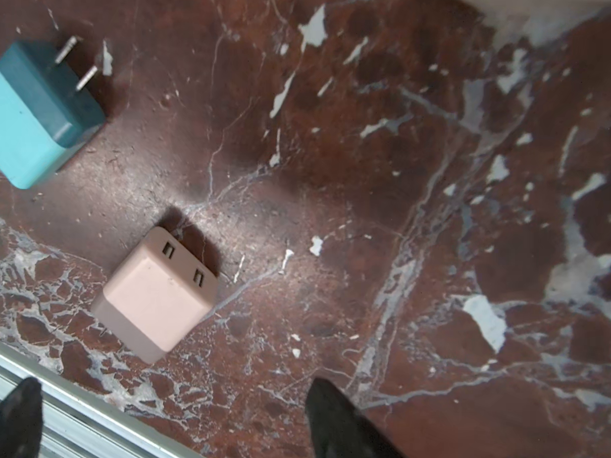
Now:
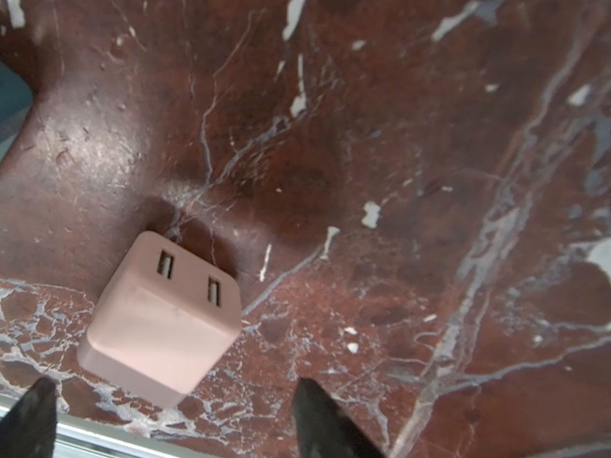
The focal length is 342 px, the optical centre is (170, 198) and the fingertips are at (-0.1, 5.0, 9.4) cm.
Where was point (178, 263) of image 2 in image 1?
[177, 253]
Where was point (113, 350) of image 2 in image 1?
[120, 303]
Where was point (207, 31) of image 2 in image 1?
[223, 102]
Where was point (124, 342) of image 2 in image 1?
[129, 297]
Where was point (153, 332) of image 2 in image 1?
[152, 292]
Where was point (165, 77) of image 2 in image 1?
[192, 124]
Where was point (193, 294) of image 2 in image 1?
[184, 274]
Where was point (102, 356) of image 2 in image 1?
[110, 307]
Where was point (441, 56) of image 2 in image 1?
[365, 147]
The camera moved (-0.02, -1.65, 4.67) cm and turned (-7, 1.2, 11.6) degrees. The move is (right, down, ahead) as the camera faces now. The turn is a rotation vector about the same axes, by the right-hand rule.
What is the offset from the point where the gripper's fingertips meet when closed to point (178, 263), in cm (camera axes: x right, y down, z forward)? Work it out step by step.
In image 1: (177, 253)
Lens distortion: small
Corrected for the turn = (177, 253) rotated by (7, -1.2, -11.6) degrees = (176, 209)
Shift in y = 209 - 263 = -54 px
Pixels from centre = 209 - 198 = 11 px
Depth = (focal length * move down - pixels from centre * move ahead) / shift = (342 * (-1.65) - 11 * 4.67) / (-54) = (-564.3 - 51.37) / (-54) = -615.67 / (-54) = 11.4 cm
Right of the camera ≈ 0.3 cm
Down from the camera ≈ 2.0 cm
From the fingertips = (right, down, depth) - fingertips = (0.3, 2.0, 11.4) - (-0.1, 5.0, 9.4) = (0.4, -3.0, 2.0) cm
Between the fingers? no
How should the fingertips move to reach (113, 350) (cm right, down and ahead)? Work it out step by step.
In image 1: (120, 303)
Lens distortion: small
Corrected for the turn = (120, 303) rotated by (7, -1.2, -11.6) degrees = (132, 267)
Shift in y = 267 - 350 = -83 px
Pixels from centre = 267 - 198 = 69 px
Depth = (focal length * move down - pixels from centre * move ahead) / shift = (342 * (-1.65) - 69 * 4.67) / (-83) = (-564.3 - 322.23) / (-83) = -886.53 / (-83) = 10.7 cm
Right of the camera ≈ -1.8 cm
Down from the camera ≈ 4.4 cm
From the fingertips = (right, down, depth) - fingertips = (-1.8, 4.4, 10.7) - (-0.1, 5.0, 9.4) = (-1.7, -0.6, 1.3) cm
Between the fingers? maybe
